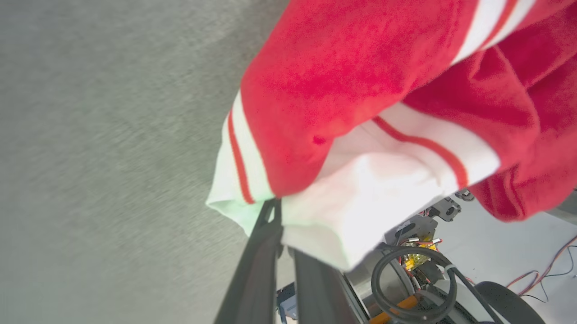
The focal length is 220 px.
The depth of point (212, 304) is 190 millimeters.
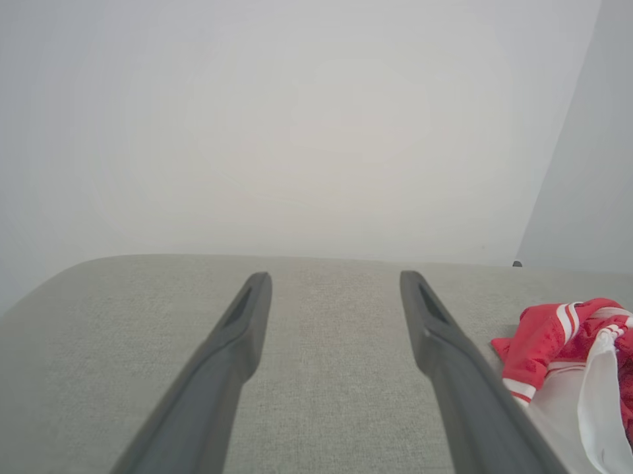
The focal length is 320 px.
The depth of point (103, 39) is 559 millimeters.
